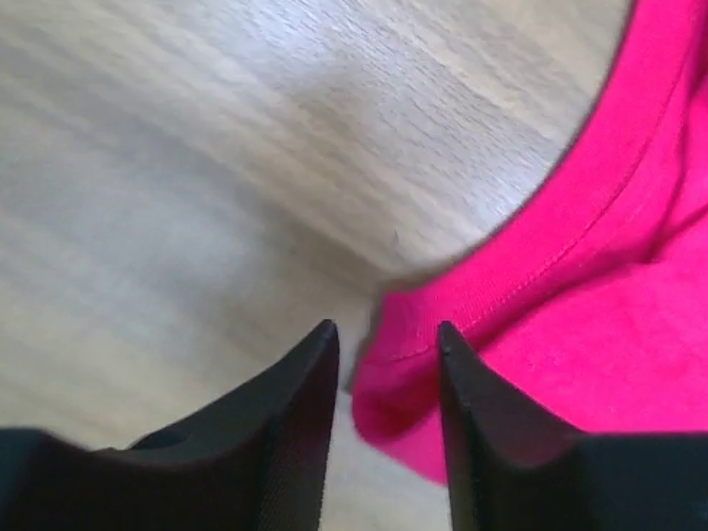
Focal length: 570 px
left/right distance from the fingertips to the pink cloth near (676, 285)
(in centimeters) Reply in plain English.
It's 8.9 cm right.

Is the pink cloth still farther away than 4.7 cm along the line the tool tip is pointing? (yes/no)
No

